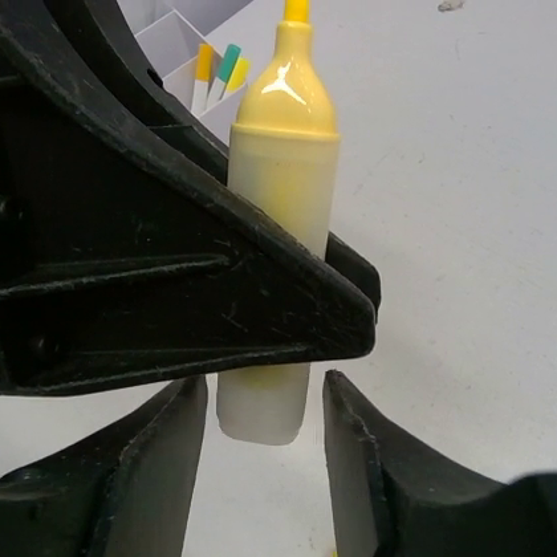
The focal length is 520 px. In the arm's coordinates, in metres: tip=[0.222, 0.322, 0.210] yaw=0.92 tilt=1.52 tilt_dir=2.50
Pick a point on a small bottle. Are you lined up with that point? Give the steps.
Small bottle: at (283, 139)
Going straight down, the gripper lands at: (263, 384)
Offset right in the picture ≈ 0.024 m
Offset up in the picture ≈ 0.016 m
Picture right, in the arm's axes = (cos(yaw), sin(yaw)) = (cos(0.92), sin(0.92)) = (0.606, 0.796)
Picture up, in the arm's axes = (-sin(yaw), cos(yaw)) = (-0.796, 0.606)
Move = offset right × picture right + offset up × picture up = 0.024 × (0.606, 0.796) + 0.016 × (-0.796, 0.606) = (0.002, 0.029) m
New position = tip + move = (0.222, 0.322) + (0.002, 0.029) = (0.224, 0.351) m
Length of the move = √(0.002² + 0.029²) = 0.029 m
Lined up (within 0.02 m)? 0.029 ≥ 0.02, so no
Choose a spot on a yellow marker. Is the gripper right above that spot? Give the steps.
Yellow marker: at (242, 66)
Going straight down, the gripper lands at: (263, 384)
Offset right in the picture ≈ -0.060 m
Offset up in the picture ≈ 0.377 m
Picture right, in the arm's axes = (cos(yaw), sin(yaw)) = (cos(0.92), sin(0.92)) = (0.606, 0.796)
Picture up, in the arm's axes = (-sin(yaw), cos(yaw)) = (-0.796, 0.606)
Move = offset right × picture right + offset up × picture up = -0.060 × (0.606, 0.796) + 0.377 × (-0.796, 0.606) = (-0.336, 0.181) m
New position = tip + move = (0.222, 0.322) + (-0.336, 0.181) = (-0.114, 0.503) m
Length of the move = √((-0.336)² + 0.181²) = 0.382 m
Lined up (within 0.02 m)? 0.382 ≥ 0.02, so no
